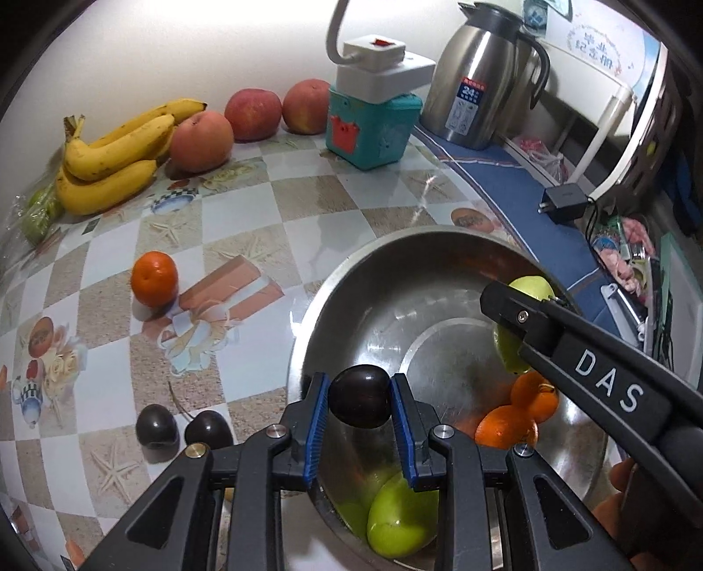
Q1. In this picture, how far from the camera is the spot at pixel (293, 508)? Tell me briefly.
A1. Estimated at 11.3cm.

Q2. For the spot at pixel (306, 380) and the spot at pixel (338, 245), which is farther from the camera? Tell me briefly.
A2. Probably the spot at pixel (338, 245).

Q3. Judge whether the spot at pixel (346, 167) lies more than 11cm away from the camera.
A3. Yes.

